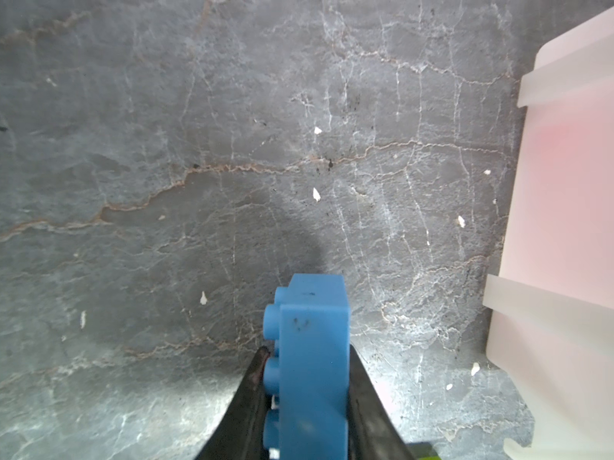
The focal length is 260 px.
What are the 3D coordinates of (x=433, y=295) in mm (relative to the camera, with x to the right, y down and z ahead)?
(59, 28, 122)

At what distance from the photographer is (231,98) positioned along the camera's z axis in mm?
96

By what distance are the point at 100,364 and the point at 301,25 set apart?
14.0cm

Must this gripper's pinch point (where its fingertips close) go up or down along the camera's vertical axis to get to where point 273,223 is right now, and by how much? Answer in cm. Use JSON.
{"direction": "up", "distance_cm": 4.9}

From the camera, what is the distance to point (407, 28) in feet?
0.360

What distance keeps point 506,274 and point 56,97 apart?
0.632 feet

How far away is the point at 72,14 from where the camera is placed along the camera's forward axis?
0.083 meters

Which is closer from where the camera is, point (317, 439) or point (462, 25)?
point (317, 439)

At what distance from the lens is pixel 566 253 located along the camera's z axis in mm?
99

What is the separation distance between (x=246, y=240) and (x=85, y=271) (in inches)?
2.17

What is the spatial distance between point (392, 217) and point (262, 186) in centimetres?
5.8

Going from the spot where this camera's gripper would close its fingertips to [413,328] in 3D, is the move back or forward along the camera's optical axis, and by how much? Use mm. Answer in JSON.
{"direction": "forward", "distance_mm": 25}

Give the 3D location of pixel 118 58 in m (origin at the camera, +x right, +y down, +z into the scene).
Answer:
(-0.066, -0.056, 0.087)

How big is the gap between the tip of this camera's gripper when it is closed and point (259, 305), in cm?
2.8

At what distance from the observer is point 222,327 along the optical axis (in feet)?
0.333

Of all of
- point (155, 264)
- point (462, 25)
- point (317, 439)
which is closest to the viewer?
point (317, 439)

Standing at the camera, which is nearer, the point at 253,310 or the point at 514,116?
the point at 253,310

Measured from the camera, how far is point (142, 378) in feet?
0.317

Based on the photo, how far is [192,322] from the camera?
0.325ft

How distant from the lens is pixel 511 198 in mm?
128

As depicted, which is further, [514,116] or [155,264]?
[514,116]

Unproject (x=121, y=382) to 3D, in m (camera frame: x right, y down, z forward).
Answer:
(-0.067, 0.051, 0.095)

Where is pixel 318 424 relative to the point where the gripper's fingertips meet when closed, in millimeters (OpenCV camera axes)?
(4, 3, -24)

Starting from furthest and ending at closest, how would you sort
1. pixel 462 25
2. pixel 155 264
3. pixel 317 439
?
pixel 462 25
pixel 155 264
pixel 317 439

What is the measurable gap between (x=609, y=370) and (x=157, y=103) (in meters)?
0.168

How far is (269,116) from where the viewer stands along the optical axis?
0.100 meters

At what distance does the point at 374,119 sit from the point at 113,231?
10.9cm
